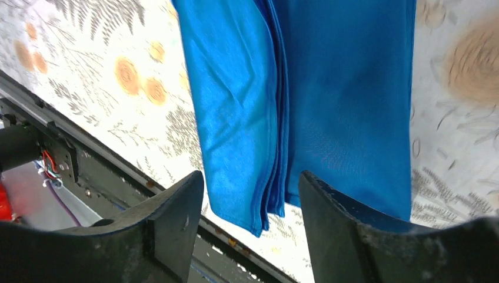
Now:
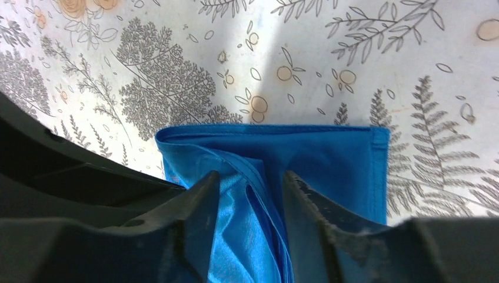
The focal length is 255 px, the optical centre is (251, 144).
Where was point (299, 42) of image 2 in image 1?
out of view
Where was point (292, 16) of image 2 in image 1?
out of view
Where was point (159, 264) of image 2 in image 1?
on the gripper
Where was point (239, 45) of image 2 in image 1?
out of view
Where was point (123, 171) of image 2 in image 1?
moved
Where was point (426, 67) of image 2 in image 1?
out of view
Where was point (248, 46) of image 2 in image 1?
out of view
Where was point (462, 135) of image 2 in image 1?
out of view
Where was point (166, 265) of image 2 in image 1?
on the gripper
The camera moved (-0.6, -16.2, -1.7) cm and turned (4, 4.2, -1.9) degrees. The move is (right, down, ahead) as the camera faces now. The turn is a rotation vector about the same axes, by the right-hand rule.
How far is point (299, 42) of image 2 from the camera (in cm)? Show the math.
Same point in image 1: out of view, so can't triangulate
Depth by eye: about 13.4 cm
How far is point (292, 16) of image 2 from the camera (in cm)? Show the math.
Same point in image 1: out of view, so can't triangulate
Depth by eye: about 13.2 cm
